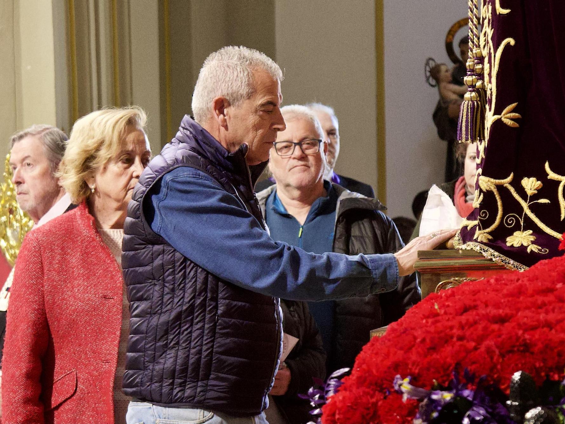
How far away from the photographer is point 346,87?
1203 cm

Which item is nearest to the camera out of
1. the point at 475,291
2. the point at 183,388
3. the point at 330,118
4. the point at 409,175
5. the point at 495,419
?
the point at 495,419

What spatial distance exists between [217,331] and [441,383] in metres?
1.02

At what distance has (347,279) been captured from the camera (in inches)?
140

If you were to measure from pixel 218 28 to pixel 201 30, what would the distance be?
0.58 metres

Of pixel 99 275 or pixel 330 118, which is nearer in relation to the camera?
pixel 99 275

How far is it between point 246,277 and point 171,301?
190 mm

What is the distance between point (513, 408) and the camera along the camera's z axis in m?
2.40

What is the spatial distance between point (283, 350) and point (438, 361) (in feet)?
7.31

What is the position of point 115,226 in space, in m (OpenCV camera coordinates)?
(-0.50, 0.04, 4.88)

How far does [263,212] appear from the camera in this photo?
596cm

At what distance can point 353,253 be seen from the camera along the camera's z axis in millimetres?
5503

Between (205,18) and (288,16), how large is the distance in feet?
3.72

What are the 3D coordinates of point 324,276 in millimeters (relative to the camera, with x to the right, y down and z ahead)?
(91, 141, 3543)

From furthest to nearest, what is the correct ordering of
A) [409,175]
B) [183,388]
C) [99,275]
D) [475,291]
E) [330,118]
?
[409,175], [330,118], [99,275], [183,388], [475,291]

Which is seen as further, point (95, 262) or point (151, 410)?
point (95, 262)

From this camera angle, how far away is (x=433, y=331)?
261cm

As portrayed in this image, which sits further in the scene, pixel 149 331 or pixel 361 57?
pixel 361 57

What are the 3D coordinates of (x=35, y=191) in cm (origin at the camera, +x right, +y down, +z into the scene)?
(-95, -8, 624)

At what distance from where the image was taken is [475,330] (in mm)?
2583

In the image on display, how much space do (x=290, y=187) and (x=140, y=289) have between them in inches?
93.5

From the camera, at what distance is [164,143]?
10.4m

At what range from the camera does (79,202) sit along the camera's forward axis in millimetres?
4904
